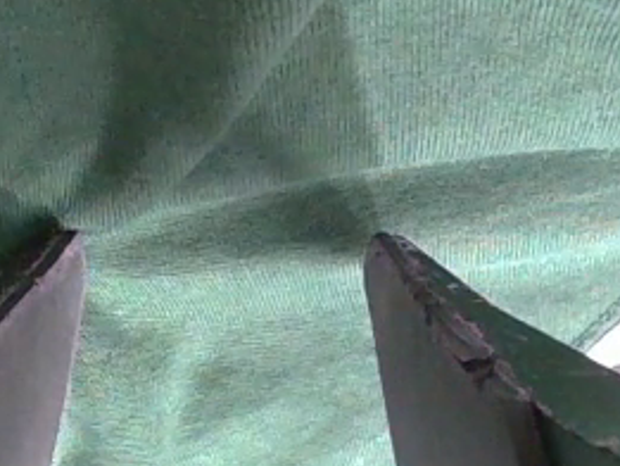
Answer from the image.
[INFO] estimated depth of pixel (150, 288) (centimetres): 15
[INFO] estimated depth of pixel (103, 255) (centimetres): 14
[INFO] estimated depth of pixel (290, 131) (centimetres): 13
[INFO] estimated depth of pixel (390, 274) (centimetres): 13
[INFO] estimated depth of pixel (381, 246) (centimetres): 14
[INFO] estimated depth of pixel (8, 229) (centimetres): 13
